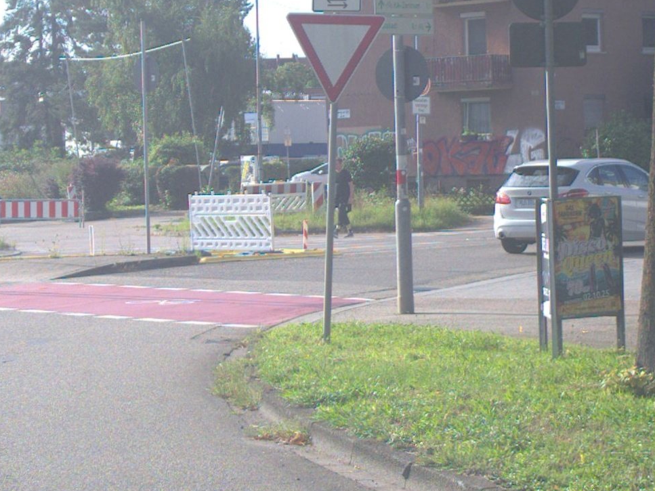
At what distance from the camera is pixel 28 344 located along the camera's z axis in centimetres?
2100

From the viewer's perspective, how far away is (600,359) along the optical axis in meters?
17.4

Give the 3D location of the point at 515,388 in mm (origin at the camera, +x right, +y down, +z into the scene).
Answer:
(1210, 915, 15082)

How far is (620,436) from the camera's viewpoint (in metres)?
12.7

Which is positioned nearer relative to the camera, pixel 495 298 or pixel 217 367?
pixel 217 367

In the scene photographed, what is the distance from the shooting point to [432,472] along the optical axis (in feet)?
36.3

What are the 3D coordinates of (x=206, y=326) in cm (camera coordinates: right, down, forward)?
(-120, 80, 2305)

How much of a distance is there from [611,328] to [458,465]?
1044 cm

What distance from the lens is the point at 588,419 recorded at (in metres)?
13.2

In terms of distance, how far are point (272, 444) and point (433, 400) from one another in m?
1.40

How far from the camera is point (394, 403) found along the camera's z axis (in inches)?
561

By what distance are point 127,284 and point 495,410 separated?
58.1 feet

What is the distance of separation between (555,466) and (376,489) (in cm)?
91

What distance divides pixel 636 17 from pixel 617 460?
2642 inches

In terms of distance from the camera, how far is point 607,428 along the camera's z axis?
12.9 m

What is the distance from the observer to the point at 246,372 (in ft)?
56.9

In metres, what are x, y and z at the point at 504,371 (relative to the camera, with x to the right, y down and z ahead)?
(1.23, 0.87, 16.28)

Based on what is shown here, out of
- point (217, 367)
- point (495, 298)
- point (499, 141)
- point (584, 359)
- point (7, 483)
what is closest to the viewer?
point (7, 483)

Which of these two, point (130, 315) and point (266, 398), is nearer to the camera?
point (266, 398)

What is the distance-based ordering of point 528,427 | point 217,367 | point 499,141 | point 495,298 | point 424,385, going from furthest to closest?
point 499,141 → point 495,298 → point 217,367 → point 424,385 → point 528,427

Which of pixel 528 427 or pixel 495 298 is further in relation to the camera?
pixel 495 298

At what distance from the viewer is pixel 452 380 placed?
15.4 meters

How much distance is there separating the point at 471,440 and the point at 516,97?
6426 centimetres
